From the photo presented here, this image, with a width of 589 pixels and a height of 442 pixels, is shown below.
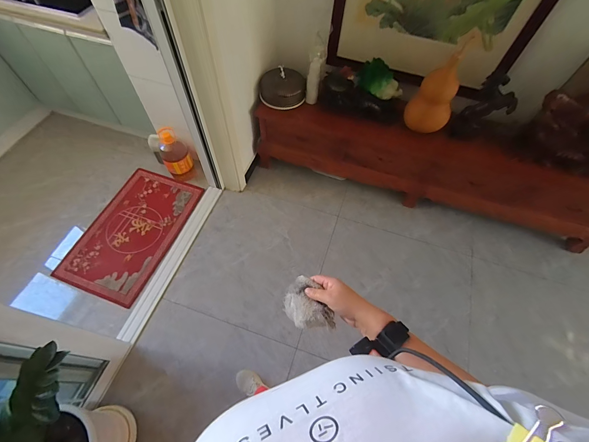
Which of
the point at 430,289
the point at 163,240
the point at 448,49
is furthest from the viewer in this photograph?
the point at 163,240

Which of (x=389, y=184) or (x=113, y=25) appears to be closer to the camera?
(x=113, y=25)

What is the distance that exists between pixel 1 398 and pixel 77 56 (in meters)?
1.612

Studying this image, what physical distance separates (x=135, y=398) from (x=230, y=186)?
3.888 feet

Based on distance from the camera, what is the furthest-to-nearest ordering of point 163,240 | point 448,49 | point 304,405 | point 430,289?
1. point 163,240
2. point 430,289
3. point 448,49
4. point 304,405

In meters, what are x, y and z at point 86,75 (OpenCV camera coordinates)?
(-1.191, -0.831, 1.658)

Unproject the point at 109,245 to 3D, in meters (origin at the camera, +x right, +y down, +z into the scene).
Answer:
(-1.040, 0.140, 1.604)

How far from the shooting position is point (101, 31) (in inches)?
53.26

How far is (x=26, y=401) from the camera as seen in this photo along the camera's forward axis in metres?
0.656

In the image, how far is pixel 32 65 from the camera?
182.6cm

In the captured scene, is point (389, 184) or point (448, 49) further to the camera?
point (389, 184)

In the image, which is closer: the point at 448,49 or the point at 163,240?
the point at 448,49

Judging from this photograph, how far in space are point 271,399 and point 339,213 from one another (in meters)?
1.526

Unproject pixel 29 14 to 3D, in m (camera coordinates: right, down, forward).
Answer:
(-1.298, -1.011, 1.428)

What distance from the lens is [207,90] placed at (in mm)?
1222

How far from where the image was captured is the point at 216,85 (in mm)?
1208

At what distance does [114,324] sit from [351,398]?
1509 millimetres

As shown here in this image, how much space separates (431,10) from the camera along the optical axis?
135.5 centimetres

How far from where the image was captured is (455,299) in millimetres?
1446

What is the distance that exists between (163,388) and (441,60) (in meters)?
1.983

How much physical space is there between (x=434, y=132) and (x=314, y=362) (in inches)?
50.31

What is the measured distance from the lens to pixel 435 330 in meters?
1.401

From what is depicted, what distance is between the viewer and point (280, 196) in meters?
1.884
